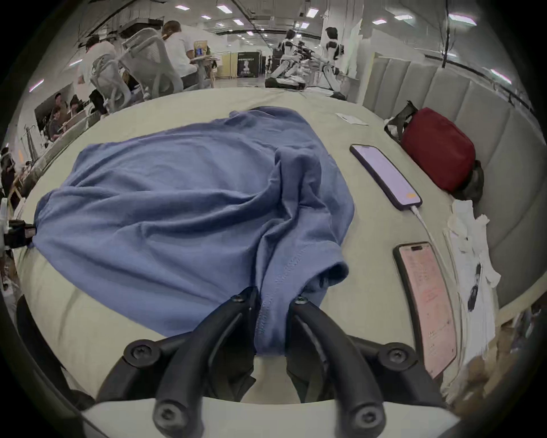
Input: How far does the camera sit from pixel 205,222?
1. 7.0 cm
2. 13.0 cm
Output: 2
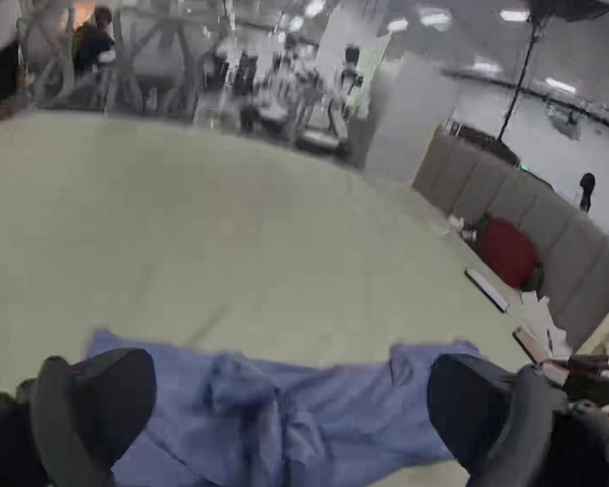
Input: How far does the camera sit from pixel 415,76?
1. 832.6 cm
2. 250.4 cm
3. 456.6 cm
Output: 2
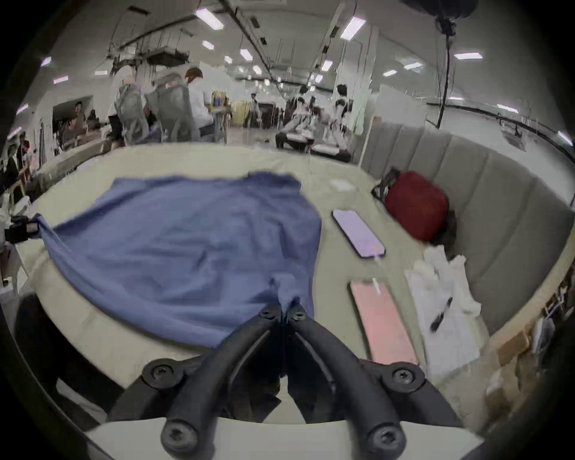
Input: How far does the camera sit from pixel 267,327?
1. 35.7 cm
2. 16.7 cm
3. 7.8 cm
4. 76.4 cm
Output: 3
